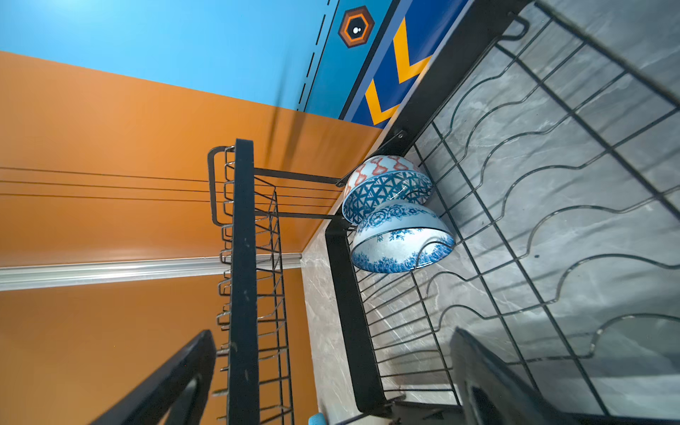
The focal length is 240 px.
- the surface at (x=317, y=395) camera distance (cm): 69.1
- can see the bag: no
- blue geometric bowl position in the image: (x=386, y=191)
